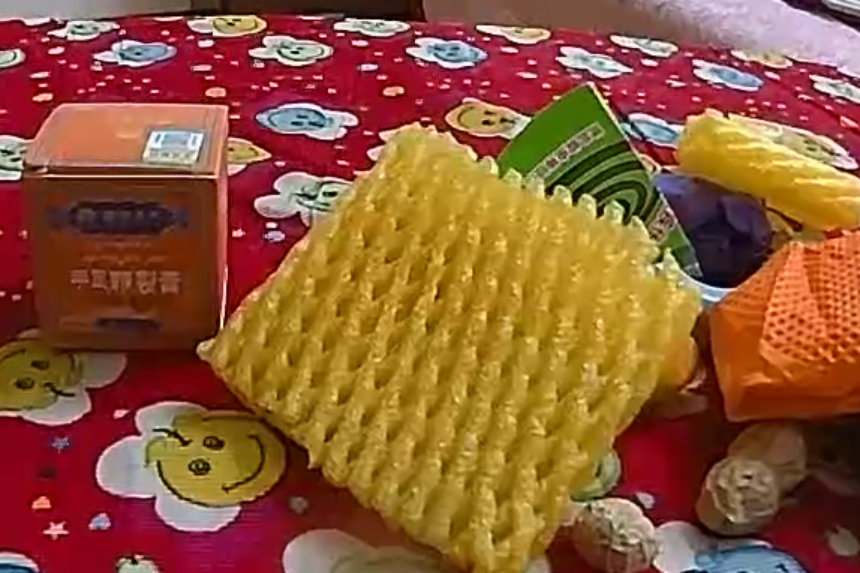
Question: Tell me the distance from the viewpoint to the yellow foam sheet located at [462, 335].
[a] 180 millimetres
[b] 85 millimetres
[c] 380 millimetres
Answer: a

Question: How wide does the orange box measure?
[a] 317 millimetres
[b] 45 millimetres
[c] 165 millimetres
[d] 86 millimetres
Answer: b

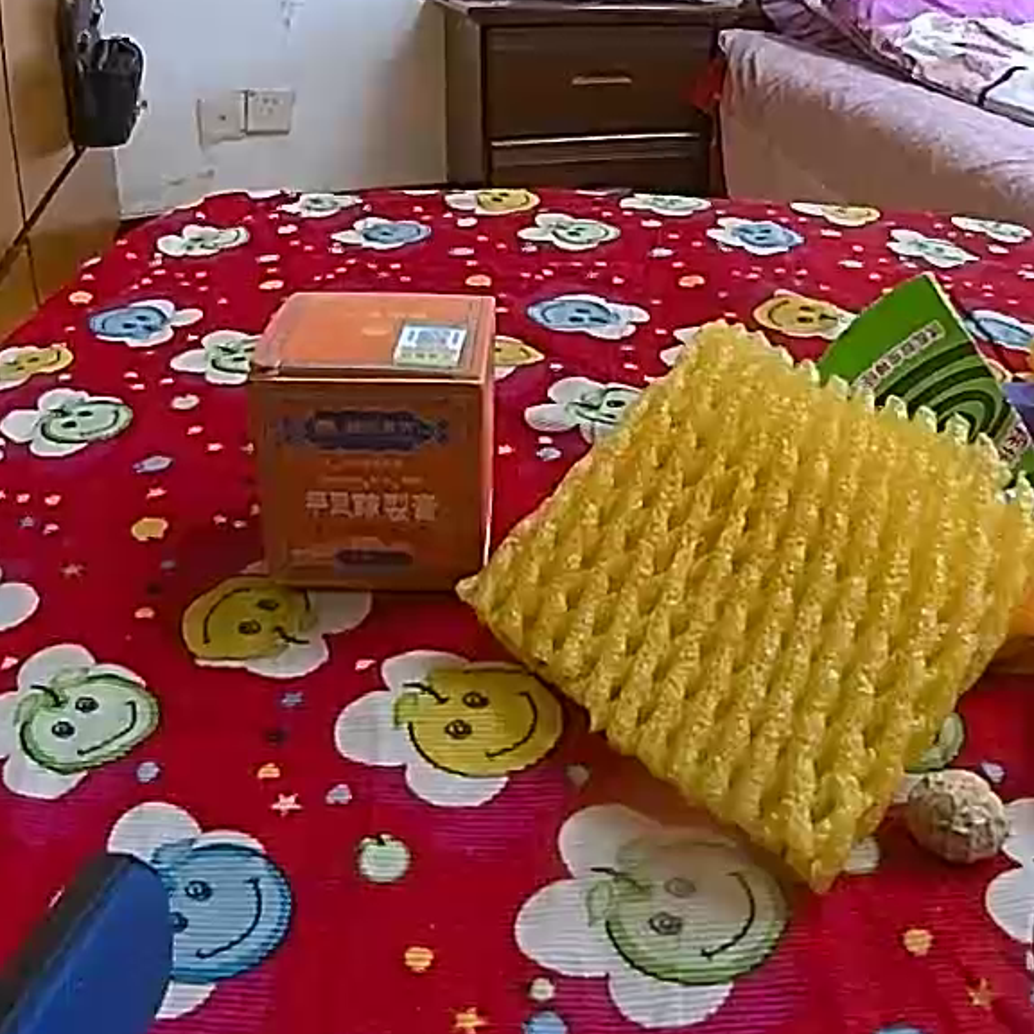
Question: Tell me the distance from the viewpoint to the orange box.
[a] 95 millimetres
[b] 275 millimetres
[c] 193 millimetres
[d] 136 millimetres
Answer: c

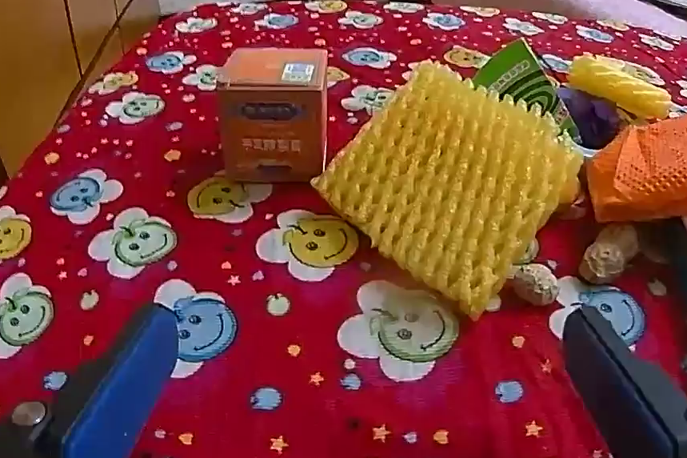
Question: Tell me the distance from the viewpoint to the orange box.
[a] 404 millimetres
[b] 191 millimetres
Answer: b

